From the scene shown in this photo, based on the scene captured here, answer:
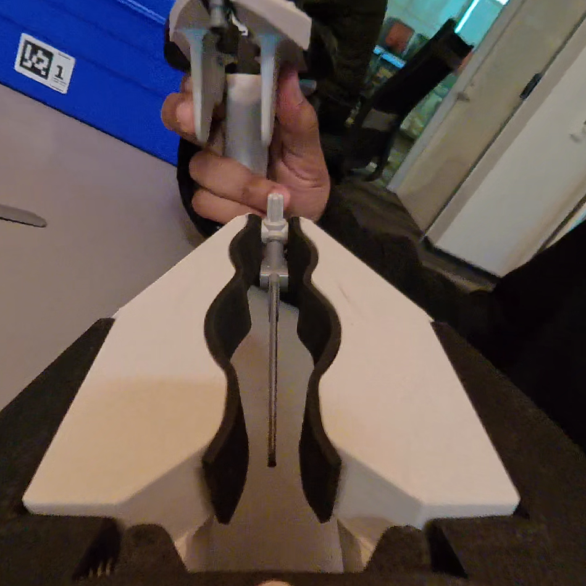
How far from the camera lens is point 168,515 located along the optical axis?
0.218 feet

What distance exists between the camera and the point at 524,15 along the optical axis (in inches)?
133.42

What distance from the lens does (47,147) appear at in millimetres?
340

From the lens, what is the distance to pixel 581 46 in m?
2.658

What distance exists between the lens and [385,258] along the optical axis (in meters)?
0.348

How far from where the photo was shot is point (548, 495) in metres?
0.067

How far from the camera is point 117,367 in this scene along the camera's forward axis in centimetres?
8.5
